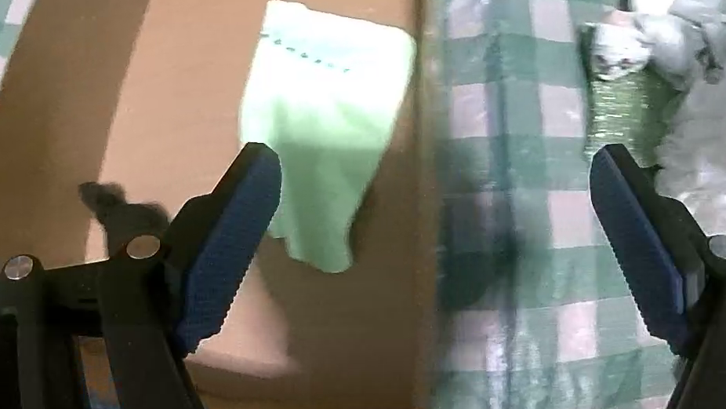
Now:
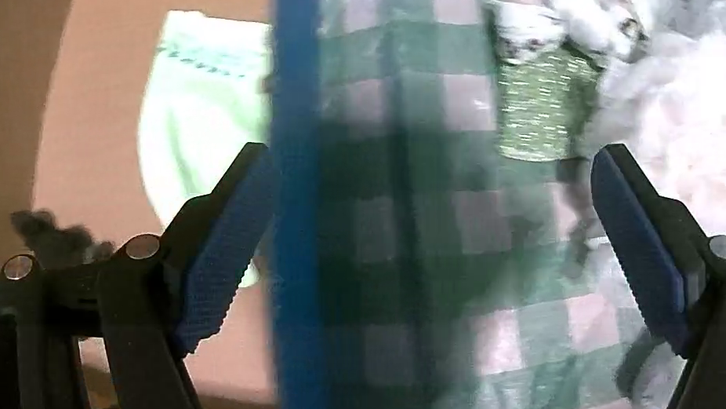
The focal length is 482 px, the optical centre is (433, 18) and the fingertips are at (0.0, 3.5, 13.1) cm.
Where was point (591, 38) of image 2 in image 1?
[674, 62]
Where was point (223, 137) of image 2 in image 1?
[329, 126]
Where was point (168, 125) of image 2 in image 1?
[275, 109]
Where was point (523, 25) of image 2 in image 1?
[617, 45]
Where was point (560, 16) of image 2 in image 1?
[648, 40]
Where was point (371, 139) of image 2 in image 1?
[474, 138]
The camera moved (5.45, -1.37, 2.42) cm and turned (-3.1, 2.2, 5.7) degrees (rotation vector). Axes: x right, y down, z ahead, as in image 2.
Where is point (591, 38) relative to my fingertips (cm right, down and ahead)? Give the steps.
Match in image 1: (674, 62)
Lens distortion: too large to triangulate
Depth by eye ≈ 26.1 cm
Right of the camera ≈ 8.9 cm
Down from the camera ≈ 1.1 cm
Offset = (right, down, depth) - fingertips = (8.9, 1.1, 26.1) - (0.0, 3.5, 13.1) = (8.9, -2.4, 13.0) cm
Would the fingertips close on that exact spot? no
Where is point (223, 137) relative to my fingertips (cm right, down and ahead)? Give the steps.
Match in image 1: (329, 126)
Lens distortion: too large to triangulate
Depth by eye ≈ 25.5 cm
Right of the camera ≈ -12.2 cm
Down from the camera ≈ 6.9 cm
Offset = (right, down, depth) - fingertips = (-12.2, 6.9, 25.5) - (0.0, 3.5, 13.1) = (-12.2, 3.4, 12.4) cm
Would the fingertips close on that exact spot? no
